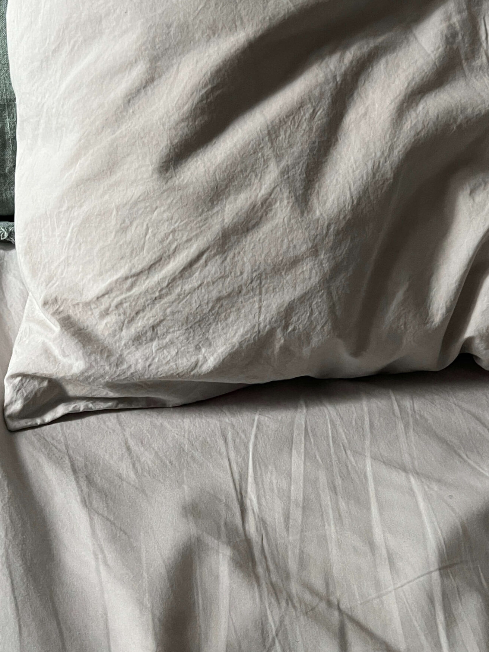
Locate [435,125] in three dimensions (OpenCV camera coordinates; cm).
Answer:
(12, -13, 52)

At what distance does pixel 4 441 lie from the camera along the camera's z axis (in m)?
0.56

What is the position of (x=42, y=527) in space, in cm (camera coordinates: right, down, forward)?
(-14, 13, 52)

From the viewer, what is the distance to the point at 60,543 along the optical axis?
513 mm

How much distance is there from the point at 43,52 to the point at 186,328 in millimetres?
212

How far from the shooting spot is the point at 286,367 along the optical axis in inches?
21.9

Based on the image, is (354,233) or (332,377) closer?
(354,233)

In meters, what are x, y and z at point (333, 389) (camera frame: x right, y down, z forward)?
(0.07, 0.05, 0.61)

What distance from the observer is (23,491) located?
0.53 metres

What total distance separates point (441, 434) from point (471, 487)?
6 cm

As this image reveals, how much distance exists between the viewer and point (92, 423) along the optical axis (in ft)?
1.90

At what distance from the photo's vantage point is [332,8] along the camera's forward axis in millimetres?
516

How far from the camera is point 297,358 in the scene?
21.6 inches

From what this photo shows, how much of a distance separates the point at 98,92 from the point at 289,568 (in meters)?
0.34

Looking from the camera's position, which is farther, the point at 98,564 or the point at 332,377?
the point at 332,377

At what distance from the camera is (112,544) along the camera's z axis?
50 centimetres

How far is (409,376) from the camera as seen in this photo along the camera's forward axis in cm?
63

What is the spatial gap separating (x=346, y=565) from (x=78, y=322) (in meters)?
0.24

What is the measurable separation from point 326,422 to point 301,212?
162 mm

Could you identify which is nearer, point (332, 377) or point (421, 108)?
point (421, 108)

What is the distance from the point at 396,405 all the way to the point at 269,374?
4.2 inches
